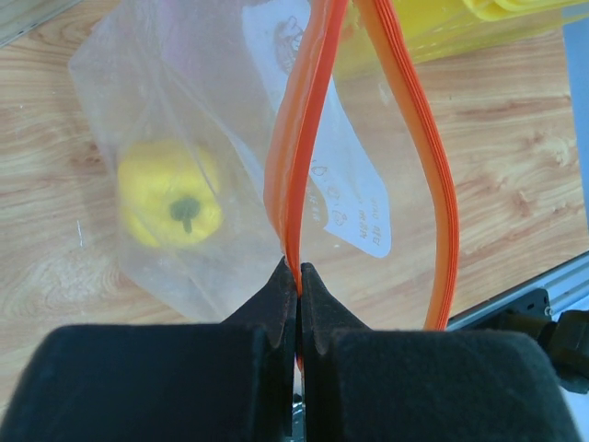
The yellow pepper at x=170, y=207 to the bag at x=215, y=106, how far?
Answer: Roughly 10.5 centimeters
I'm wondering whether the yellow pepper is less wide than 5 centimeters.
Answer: No
